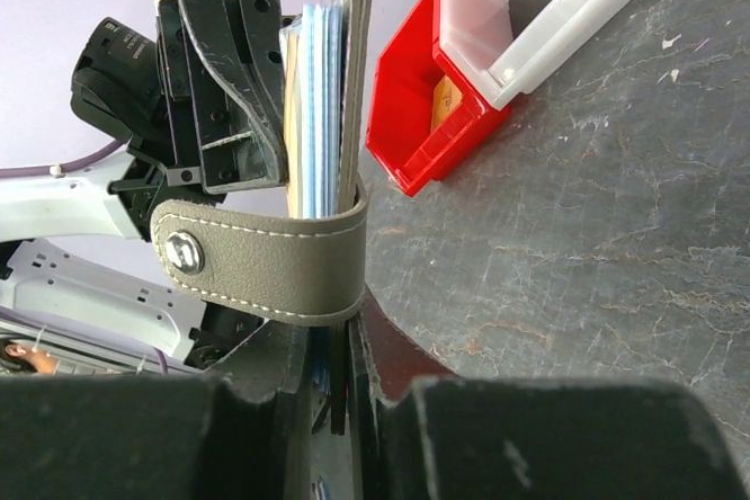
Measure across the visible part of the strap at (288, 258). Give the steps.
Real size ≈ 4.4 cm
Edges: (166, 271), (364, 251)
Size in the image = √((364 - 166)² + (271 - 251)²) = 199 px
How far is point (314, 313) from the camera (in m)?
0.097
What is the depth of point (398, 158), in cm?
46.6
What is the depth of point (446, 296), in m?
0.383
